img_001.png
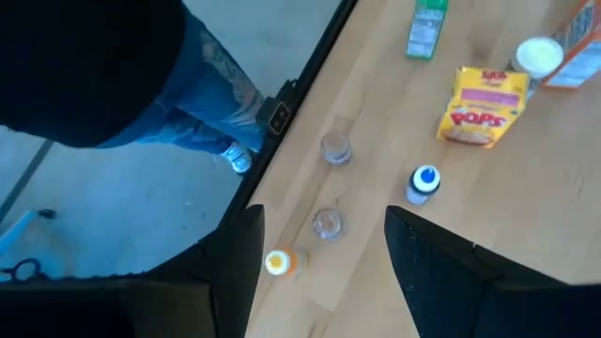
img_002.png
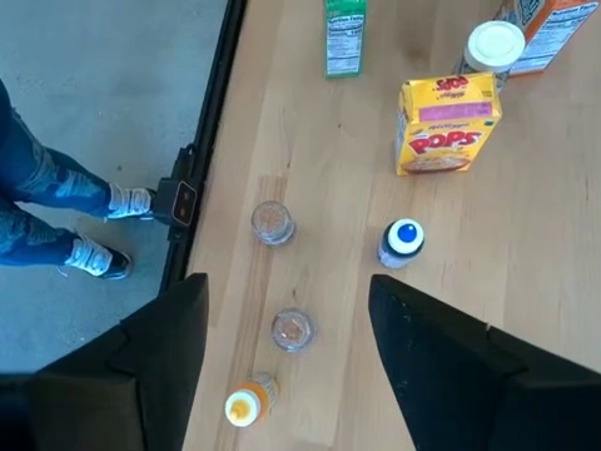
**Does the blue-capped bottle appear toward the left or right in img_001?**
Right.

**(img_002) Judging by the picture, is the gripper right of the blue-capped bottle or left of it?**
Left.

